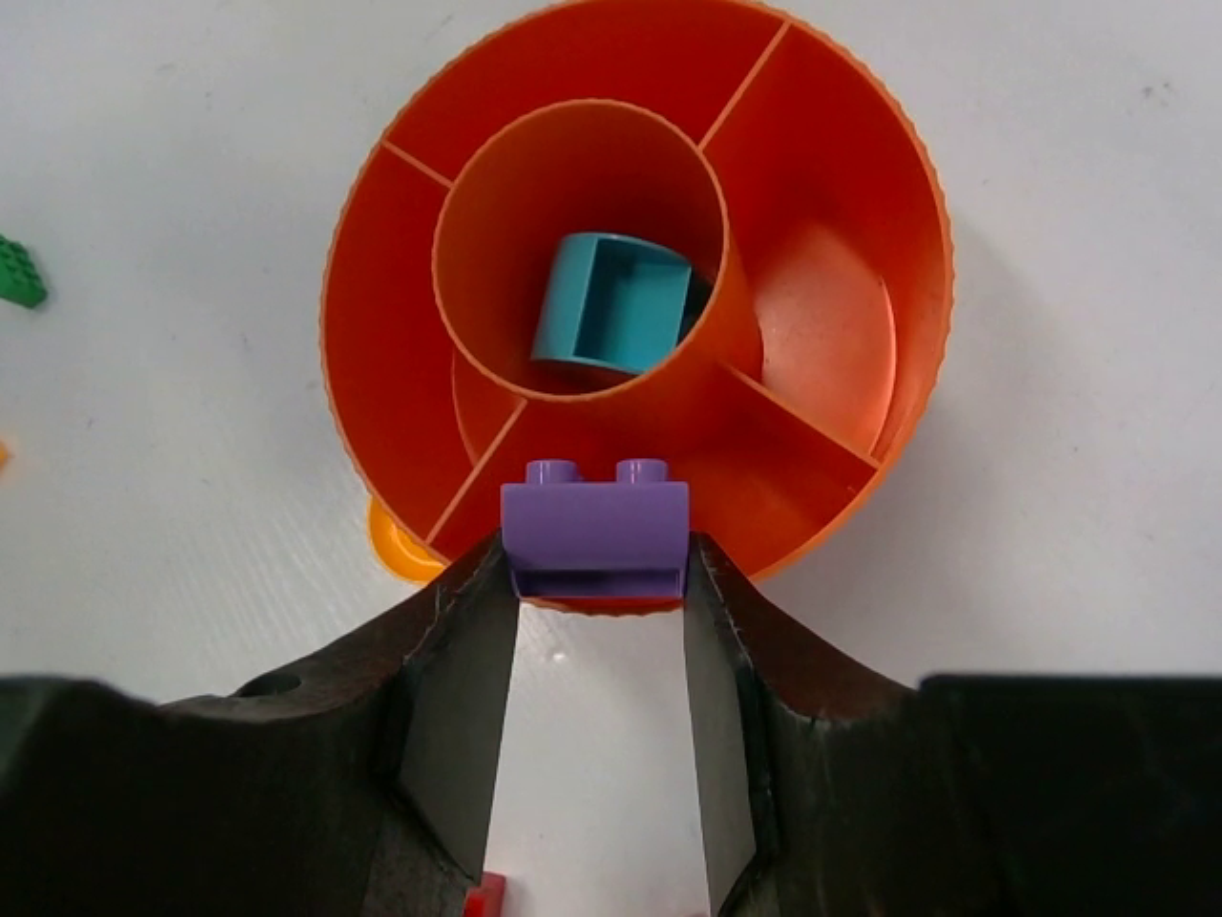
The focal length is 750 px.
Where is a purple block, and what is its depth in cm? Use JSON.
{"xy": [600, 539], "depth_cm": 12.7}
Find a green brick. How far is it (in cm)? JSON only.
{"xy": [23, 287], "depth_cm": 31.8}
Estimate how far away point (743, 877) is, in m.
0.072
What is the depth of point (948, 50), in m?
0.262
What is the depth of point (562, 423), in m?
0.180
